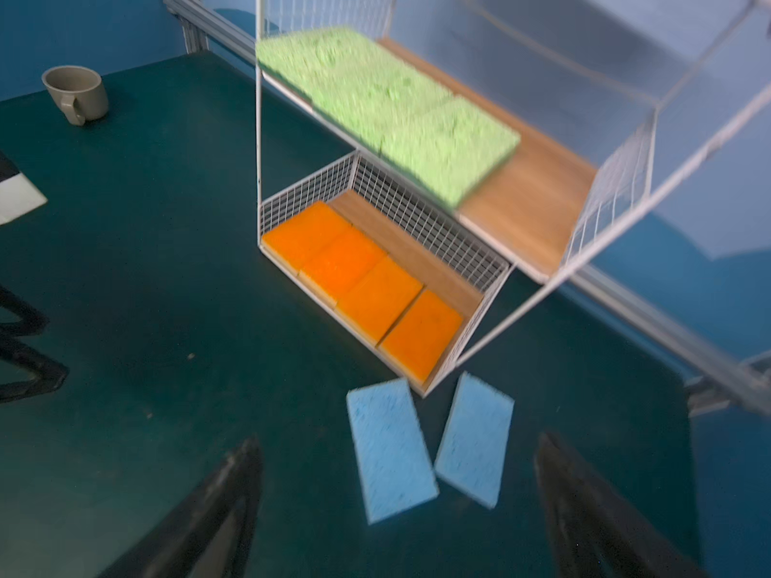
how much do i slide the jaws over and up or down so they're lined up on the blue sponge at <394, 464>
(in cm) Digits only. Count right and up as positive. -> +0.6, -24.9
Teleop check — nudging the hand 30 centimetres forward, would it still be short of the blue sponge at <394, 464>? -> nope
